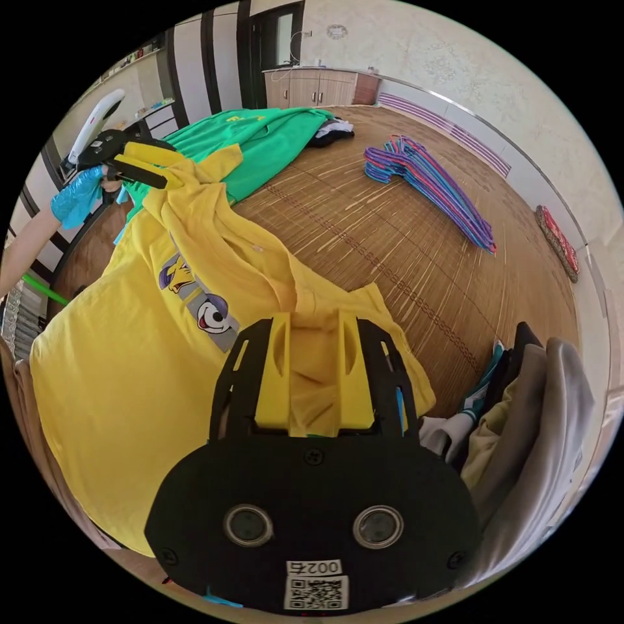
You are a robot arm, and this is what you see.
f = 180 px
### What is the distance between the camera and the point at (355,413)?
0.062 m

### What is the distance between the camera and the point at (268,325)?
0.101 m

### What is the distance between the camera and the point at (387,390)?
0.069 m

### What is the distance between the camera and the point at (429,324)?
0.222 m

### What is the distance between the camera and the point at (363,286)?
0.229 m

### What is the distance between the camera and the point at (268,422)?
0.058 m

